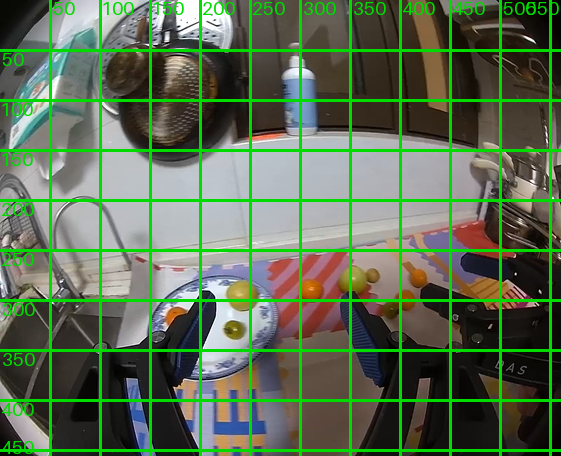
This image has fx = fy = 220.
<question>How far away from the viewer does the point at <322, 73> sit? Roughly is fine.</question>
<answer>35 cm</answer>
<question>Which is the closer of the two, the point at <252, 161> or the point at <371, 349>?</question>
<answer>The point at <371, 349></answer>
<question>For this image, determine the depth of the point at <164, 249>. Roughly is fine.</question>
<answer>43 cm</answer>
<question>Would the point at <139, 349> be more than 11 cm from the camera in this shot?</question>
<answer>No</answer>
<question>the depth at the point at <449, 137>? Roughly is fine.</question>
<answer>42 cm</answer>
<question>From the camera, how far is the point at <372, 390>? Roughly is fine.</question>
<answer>20 cm</answer>
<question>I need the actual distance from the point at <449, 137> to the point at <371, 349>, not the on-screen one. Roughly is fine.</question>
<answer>67 cm</answer>
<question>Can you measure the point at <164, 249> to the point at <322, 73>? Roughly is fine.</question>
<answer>51 cm</answer>
